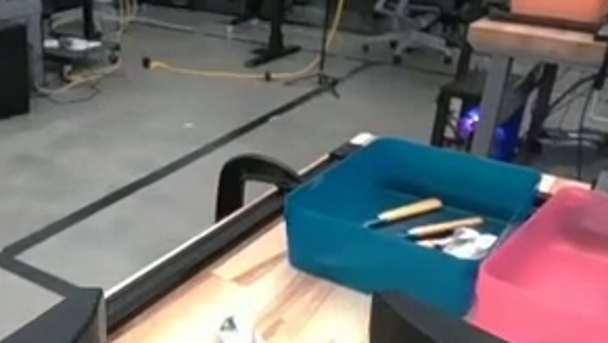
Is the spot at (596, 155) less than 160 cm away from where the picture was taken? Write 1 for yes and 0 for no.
0
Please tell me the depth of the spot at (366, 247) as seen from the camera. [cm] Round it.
about 61 cm
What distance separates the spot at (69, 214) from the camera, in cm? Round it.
about 247 cm
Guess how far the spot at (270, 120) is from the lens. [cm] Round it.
about 372 cm
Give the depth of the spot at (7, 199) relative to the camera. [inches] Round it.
about 99 in
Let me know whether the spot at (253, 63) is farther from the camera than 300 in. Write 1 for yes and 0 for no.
0
